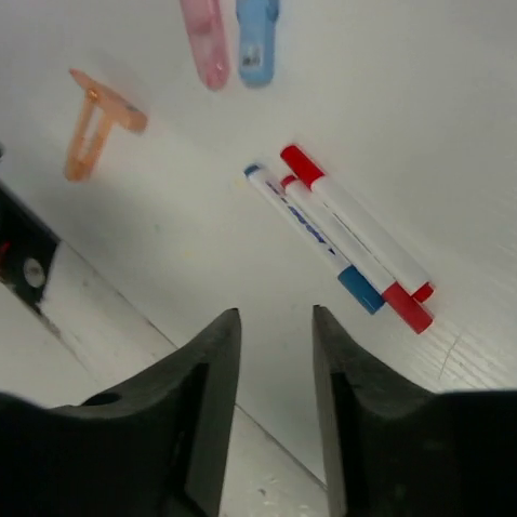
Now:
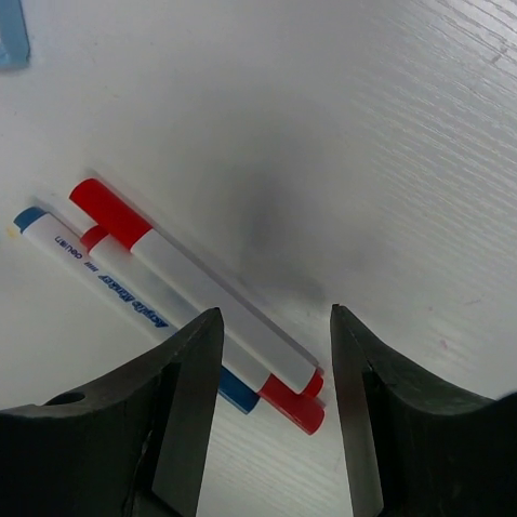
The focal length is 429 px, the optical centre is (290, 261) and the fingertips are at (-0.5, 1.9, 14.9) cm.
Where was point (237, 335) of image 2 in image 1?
[374, 250]
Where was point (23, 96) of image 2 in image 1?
[264, 99]
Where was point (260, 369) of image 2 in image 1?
[387, 275]
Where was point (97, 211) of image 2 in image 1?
[294, 163]
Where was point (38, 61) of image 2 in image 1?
[277, 78]
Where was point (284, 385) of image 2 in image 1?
[403, 289]
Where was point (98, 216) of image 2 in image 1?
[294, 168]
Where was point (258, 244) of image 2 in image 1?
[405, 191]
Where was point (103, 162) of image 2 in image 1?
[302, 134]
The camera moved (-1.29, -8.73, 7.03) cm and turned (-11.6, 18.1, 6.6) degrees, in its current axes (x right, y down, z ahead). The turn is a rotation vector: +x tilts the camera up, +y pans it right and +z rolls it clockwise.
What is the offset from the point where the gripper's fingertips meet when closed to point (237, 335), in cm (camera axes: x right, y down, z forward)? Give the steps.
Same point in image 1: (374, 250)
Lens distortion: small
With the camera's turn undone = (374, 250) rotated by (11.6, -18.1, -6.6) degrees = (230, 160)
Disparity in y = 160 - 335 = -175 px
Pixels from centre = 160 - 261 = -101 px
Depth = (focal length × move down - pixels from centre × move ahead) / disparity = (429 × (-8.73) - (-101) × 7.03) / (-175) = (-3745.17 - (-710.03)) / (-175) = -3035.14 / (-175) = 17.3 cm
Right of the camera = (x - centre x) × depth / focal length = (237 - 290) × 17.3 / 429 = -2.1 cm
Down from the camera = (y - centre y) × depth / focal length = (335 - 261) × 17.3 / 429 = 3.0 cm
From the fingertips = (right, down, depth) - fingertips = (-2.1, 3.0, 17.3) - (-0.5, 1.9, 14.9) = (-1.6, 1.1, 2.4) cm
Is that point where the fingertips would close? no
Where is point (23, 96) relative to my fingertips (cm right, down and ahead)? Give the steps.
Same point in image 1: (264, 99)
Lens distortion: small
With the camera's turn undone = (264, 99) rotated by (11.6, -18.1, -6.6) degrees = (80, -17)
Disparity in y = -17 - 96 = -113 px
Pixels from centre = -17 - 261 = -278 px
Depth = (focal length × move down - pixels from centre × move ahead) / disparity = (429 × (-8.73) - (-278) × 7.03) / (-113) = (-3745.17 - (-1954.34)) / (-113) = -1790.83 / (-113) = 15.8 cm
Right of the camera ≈ -10.0 cm
Down from the camera ≈ -6.2 cm
From the fingertips = (right, down, depth) - fingertips = (-10.0, -6.2, 15.8) - (-0.5, 1.9, 14.9) = (-9.5, -8.1, 0.9) cm
Is that point where the fingertips would close? no
